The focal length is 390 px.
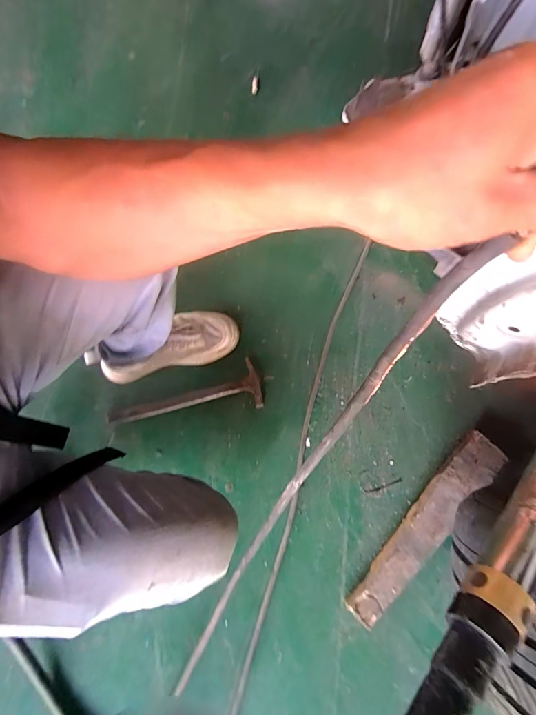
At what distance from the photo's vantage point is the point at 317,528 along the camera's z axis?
2.346 ft

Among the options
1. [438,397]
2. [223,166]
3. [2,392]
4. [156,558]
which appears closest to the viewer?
[223,166]

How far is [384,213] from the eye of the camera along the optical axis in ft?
0.54

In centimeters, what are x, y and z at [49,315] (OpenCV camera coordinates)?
(-20.0, -3.9, 35.8)

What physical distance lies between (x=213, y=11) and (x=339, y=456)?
48.45 inches

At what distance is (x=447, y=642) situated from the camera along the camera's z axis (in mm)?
141

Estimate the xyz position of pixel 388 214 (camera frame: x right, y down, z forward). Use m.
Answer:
(0.051, -0.060, 0.163)

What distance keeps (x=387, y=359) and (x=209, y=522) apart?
34.9 centimetres

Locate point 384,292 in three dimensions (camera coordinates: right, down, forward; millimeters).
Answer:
(246, -137, 823)

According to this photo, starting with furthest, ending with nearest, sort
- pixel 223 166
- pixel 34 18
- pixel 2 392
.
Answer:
pixel 34 18 → pixel 2 392 → pixel 223 166

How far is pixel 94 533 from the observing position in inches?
17.98

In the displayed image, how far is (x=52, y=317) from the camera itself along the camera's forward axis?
0.36 meters

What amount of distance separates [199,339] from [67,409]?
0.29 metres

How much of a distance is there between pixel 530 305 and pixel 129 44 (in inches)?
48.33

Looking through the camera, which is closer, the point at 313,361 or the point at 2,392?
the point at 2,392

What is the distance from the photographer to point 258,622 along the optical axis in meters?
0.68

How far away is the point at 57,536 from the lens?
440 millimetres

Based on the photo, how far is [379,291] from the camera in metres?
0.82

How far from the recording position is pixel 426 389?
773mm

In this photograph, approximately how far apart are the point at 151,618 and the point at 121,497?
35.1 cm

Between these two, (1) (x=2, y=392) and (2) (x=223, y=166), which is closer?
(2) (x=223, y=166)

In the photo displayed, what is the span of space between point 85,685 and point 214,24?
1529 mm

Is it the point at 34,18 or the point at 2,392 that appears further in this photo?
the point at 34,18
